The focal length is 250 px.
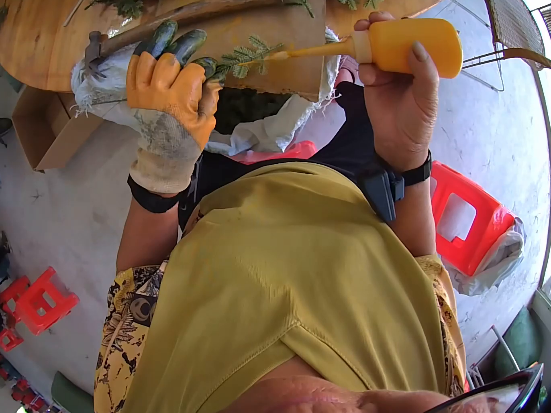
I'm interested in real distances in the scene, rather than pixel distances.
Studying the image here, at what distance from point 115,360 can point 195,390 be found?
91 millimetres

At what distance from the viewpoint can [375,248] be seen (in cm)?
24.2

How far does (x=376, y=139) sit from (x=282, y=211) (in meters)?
0.138

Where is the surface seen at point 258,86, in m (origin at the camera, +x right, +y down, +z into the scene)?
(-0.015, -0.142, 0.269)

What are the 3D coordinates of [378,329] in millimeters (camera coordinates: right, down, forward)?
(93, 103, 180)

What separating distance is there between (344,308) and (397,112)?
18.2cm

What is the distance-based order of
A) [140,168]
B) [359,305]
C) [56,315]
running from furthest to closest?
[56,315]
[140,168]
[359,305]

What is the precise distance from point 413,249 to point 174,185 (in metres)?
0.302

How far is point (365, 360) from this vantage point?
159 millimetres

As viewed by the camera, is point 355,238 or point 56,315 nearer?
point 355,238

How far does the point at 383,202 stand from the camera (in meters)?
0.246

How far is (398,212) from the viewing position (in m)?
0.259

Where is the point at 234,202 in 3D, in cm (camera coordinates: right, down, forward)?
(-5.5, -0.5, 32.6)

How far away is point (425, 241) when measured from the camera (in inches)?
11.11

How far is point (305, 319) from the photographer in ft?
0.600

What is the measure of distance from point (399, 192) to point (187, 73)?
0.244 meters

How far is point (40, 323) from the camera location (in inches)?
41.13

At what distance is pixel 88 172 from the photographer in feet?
3.715

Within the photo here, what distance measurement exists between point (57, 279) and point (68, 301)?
0.207 metres

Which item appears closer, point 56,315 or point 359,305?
point 359,305

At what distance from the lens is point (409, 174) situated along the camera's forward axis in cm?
23.7

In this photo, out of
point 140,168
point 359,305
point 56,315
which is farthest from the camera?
point 56,315
